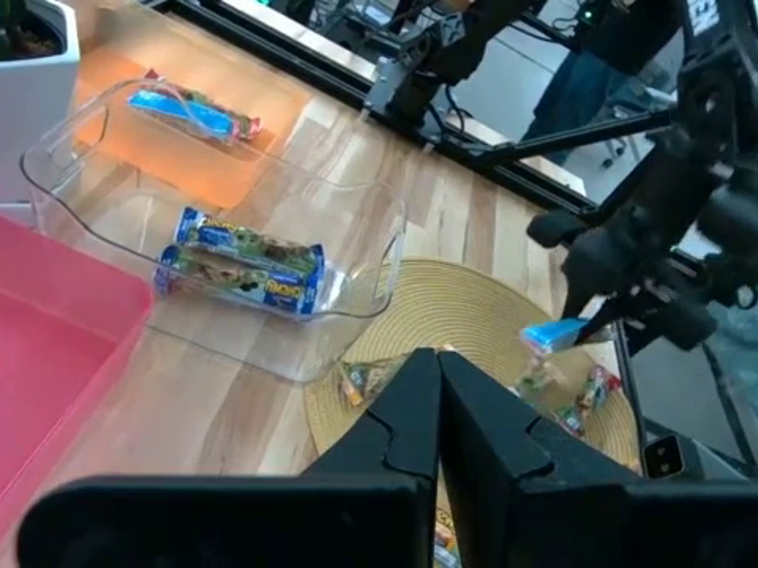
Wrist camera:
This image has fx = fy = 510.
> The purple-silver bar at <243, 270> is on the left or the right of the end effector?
left
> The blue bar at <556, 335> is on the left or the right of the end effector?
right
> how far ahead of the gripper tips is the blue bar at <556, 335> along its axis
about 36.2 cm
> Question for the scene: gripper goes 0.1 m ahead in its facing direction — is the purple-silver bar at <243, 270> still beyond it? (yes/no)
yes
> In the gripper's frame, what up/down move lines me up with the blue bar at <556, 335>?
16.1 cm down
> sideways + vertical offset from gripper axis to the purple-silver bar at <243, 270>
14.3 cm left, 8.0 cm down
